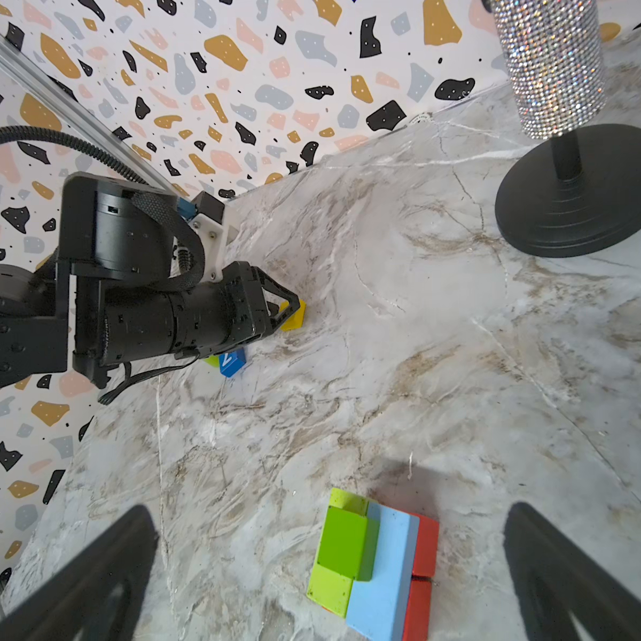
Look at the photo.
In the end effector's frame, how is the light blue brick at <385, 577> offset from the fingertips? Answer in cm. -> The fingertips will meet the light blue brick at <385, 577> after a gripper-frame move of 3.2 centimeters right, 12.1 centimeters down and 5.5 centimeters forward.
